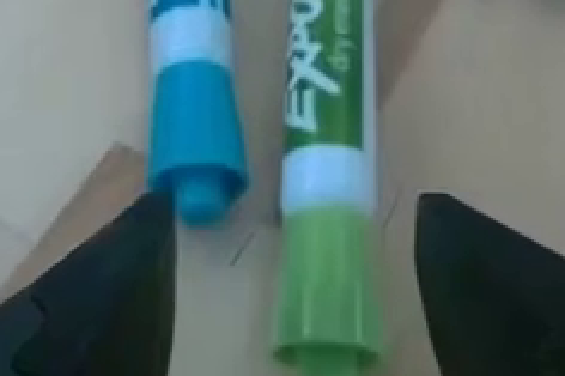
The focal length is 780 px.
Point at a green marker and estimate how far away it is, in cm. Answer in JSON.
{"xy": [326, 106], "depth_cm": 13.8}
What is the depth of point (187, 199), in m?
0.136
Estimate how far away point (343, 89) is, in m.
0.139
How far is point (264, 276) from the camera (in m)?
0.138
